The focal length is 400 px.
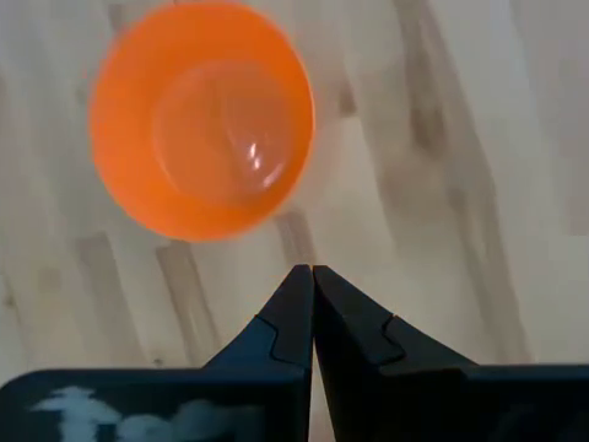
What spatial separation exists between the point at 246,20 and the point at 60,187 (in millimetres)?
166

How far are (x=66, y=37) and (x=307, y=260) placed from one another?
211 mm

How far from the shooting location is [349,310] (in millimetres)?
79

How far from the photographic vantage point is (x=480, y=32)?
213 mm

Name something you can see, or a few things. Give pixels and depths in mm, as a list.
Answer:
- orange bowl (200, 117): 237 mm

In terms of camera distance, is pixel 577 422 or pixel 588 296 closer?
pixel 577 422

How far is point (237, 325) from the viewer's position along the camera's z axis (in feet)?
0.817

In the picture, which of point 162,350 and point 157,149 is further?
point 162,350

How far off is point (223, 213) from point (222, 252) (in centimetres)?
2.7

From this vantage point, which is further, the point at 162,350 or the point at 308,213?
the point at 162,350

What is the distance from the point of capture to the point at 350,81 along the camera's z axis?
0.226m

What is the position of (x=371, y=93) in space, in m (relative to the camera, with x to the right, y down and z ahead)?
(0.043, -0.071, 0.224)

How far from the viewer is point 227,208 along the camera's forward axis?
23.8 cm

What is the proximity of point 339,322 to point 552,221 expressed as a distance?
18.9cm

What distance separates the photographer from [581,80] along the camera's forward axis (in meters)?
0.207

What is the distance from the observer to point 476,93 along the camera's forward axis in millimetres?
216

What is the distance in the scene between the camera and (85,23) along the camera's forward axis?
0.814 ft

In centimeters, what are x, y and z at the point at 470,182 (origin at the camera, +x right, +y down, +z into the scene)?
(9.6, -2.1, 22.0)
